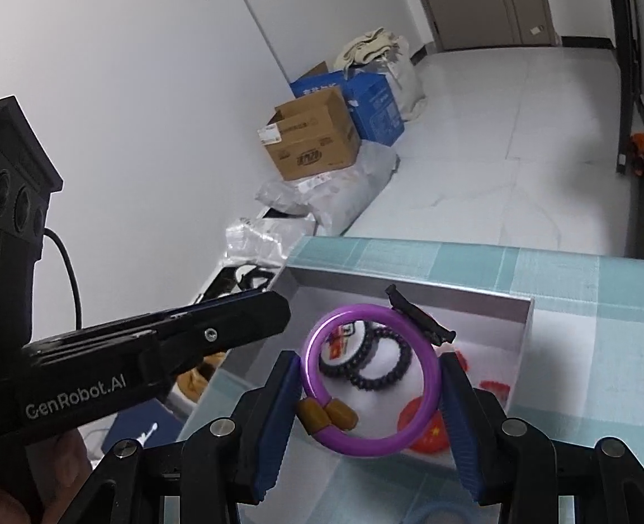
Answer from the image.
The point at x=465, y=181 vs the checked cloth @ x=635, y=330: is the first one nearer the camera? Nope
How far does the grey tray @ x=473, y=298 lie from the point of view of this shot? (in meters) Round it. 0.18 meters
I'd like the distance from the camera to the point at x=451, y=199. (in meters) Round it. 0.95 meters
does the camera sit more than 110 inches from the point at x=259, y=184 Nope
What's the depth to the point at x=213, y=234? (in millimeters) 1068 millimeters
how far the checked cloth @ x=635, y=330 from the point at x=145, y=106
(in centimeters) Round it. 109 centimeters
